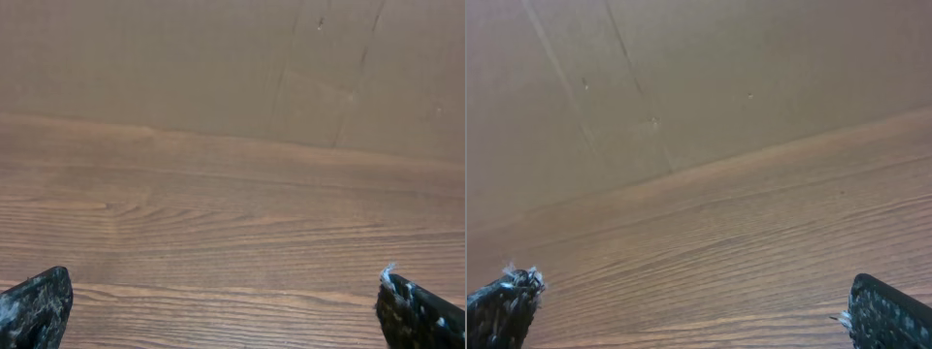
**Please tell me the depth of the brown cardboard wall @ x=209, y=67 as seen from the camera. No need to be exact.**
Its depth is about 566 mm.

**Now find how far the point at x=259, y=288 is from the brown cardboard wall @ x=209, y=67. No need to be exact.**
About 403 mm, straight-line.

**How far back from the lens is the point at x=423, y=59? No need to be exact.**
Estimated at 594 mm.

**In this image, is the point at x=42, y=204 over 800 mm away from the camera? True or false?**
False

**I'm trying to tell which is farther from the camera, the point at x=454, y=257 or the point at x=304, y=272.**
The point at x=454, y=257 is further.

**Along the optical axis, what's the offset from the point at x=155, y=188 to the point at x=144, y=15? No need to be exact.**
by 84 mm

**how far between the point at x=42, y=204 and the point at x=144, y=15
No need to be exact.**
I'd say 340 mm.

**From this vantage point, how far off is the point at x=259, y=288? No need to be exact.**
Roughly 310 mm from the viewpoint.

